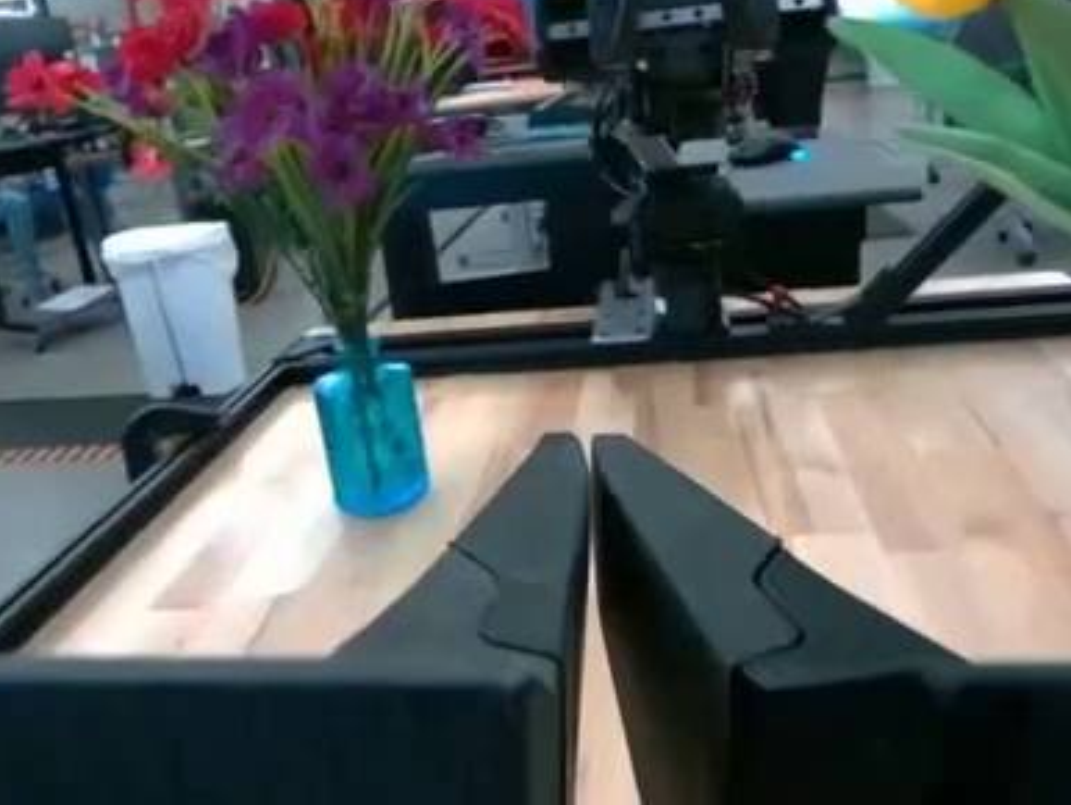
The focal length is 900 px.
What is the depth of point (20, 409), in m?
3.36
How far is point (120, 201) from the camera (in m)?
4.93
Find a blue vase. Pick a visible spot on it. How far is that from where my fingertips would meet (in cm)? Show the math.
Where the fingertips would meet: at (590, 471), depth ≈ 11.0 cm
Blue vase: at (367, 403), depth ≈ 55.7 cm
Ahead = object depth - fingertip depth = 55.7 - 11.0 = 44.7 cm
Right of the fingertips ≈ -9.6 cm
Down from the fingertips ≈ 3.7 cm
Distance = √(ahead² + right² + down²) = √(44.7² + (-9.6)² + 3.7²) = 45.9 cm
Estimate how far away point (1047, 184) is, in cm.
23.6
